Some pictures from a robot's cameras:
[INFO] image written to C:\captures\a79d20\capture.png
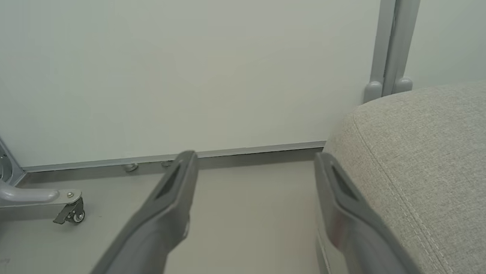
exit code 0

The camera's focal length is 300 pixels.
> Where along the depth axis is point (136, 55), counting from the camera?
63.6 cm
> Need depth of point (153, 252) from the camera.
7.3 cm
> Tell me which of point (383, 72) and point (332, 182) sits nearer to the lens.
Point (332, 182)
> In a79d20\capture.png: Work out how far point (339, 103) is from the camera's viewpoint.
70.3 cm
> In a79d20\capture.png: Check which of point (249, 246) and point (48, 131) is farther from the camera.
Point (48, 131)
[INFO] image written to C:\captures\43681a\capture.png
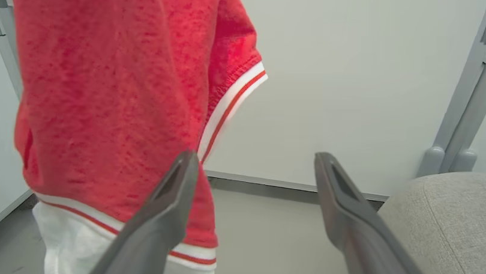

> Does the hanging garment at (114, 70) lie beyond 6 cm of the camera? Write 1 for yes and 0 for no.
1
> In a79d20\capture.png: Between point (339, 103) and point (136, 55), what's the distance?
47.5 cm
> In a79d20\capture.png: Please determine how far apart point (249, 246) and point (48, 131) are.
57.9 cm
